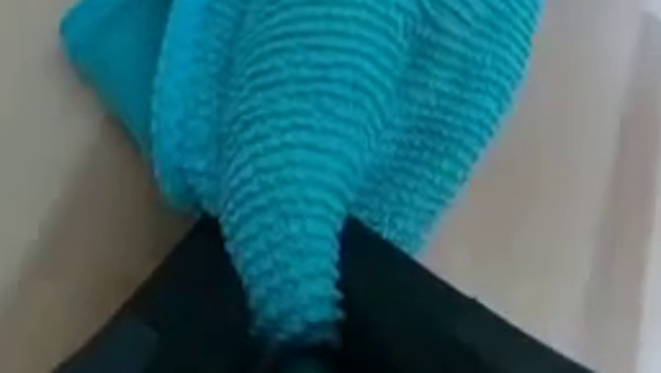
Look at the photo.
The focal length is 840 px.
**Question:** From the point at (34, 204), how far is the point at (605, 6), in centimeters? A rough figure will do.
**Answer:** about 14 centimeters

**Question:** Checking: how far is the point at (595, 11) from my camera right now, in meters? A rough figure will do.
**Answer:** about 0.19 meters

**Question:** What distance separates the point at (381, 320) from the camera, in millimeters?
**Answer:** about 75 millimeters

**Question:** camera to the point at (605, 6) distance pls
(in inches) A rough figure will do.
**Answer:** about 8 inches

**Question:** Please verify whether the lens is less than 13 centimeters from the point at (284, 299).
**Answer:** yes

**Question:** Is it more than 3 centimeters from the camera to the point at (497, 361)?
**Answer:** yes

